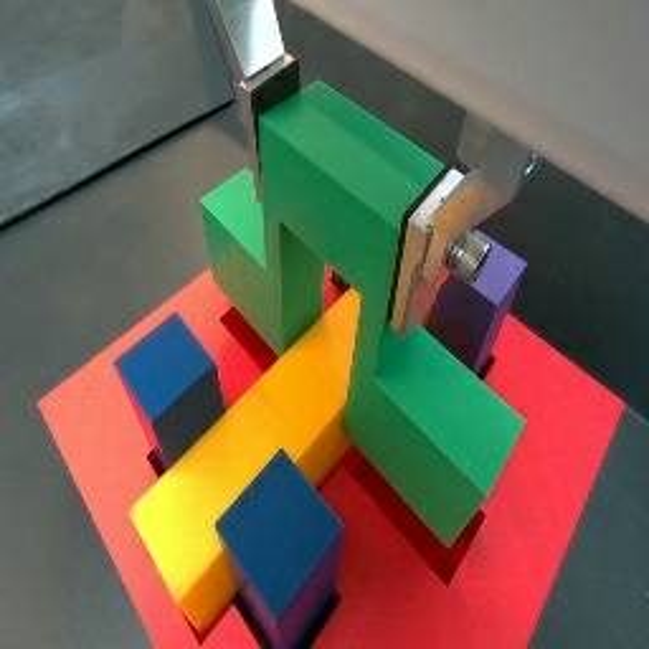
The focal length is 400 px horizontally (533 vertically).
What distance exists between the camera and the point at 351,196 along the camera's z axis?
0.113 meters

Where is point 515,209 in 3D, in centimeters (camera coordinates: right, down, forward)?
(14.8, -6.4, 29.3)

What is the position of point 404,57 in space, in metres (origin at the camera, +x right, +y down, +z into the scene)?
(0.017, -0.039, 0.077)

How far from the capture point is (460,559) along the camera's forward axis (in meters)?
0.197

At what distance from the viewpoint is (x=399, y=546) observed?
0.178 m

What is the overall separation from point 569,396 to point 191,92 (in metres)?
0.437

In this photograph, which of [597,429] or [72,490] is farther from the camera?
[72,490]

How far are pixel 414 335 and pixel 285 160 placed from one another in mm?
71

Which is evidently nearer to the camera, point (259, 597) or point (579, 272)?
point (259, 597)

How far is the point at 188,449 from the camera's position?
17.1 centimetres

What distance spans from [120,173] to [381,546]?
382mm

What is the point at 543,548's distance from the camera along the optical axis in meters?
0.178

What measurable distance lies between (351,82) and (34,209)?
31.5 cm

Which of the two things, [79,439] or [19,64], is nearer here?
[79,439]

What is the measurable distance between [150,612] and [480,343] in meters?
0.173

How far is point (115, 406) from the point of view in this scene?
211 millimetres

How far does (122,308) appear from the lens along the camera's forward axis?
318 mm

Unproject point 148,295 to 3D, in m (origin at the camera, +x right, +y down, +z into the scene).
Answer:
(-0.139, -0.018, 0.325)

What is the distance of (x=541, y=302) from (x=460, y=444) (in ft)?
0.697

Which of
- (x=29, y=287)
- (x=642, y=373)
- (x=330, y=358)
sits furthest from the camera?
(x=29, y=287)

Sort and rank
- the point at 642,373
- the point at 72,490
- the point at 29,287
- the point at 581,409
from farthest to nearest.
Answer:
the point at 29,287 > the point at 642,373 > the point at 72,490 > the point at 581,409

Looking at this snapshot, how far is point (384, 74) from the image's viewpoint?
1.119ft

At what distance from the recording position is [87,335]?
303mm
